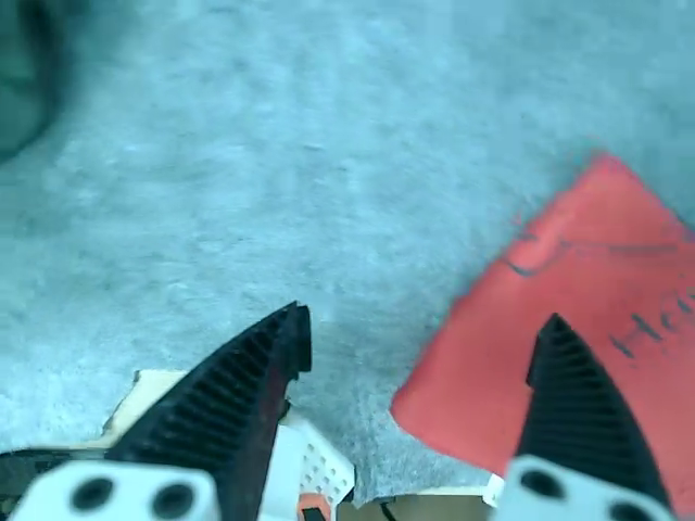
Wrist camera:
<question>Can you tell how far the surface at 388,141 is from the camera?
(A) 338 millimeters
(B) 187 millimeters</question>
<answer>(B) 187 millimeters</answer>
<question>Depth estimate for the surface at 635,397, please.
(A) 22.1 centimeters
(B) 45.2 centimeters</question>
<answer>(A) 22.1 centimeters</answer>
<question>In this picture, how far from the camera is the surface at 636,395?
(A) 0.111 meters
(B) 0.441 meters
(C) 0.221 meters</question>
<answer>(C) 0.221 meters</answer>
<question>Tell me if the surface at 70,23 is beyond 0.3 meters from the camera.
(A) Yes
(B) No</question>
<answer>(B) No</answer>
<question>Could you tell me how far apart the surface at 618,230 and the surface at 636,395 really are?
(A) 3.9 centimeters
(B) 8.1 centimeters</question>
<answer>(B) 8.1 centimeters</answer>
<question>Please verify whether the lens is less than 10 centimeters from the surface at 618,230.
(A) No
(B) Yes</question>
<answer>(A) No</answer>
